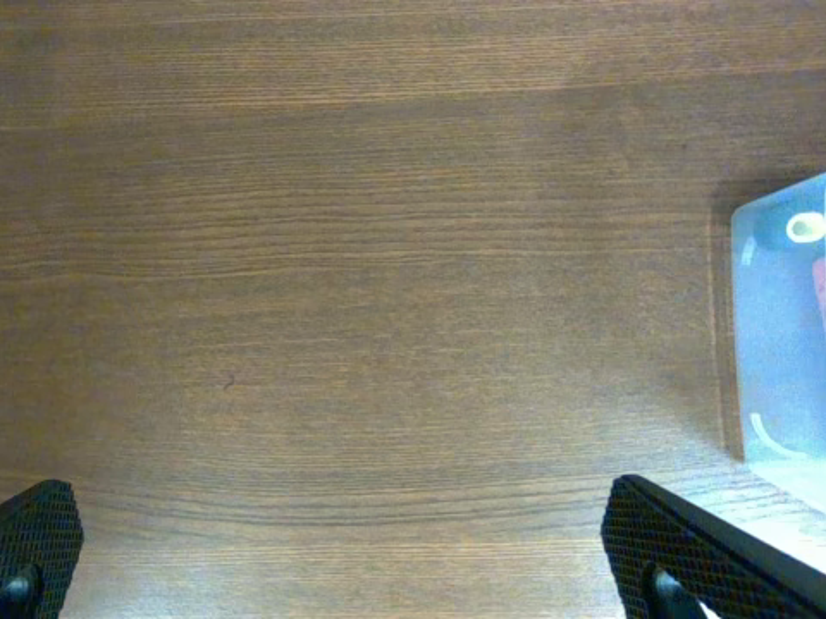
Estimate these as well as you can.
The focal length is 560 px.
What's the distance from the claw tips to the container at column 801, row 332? I need it in millimeters.
=> The distance separating the container from the fingertips is 318 millimeters.
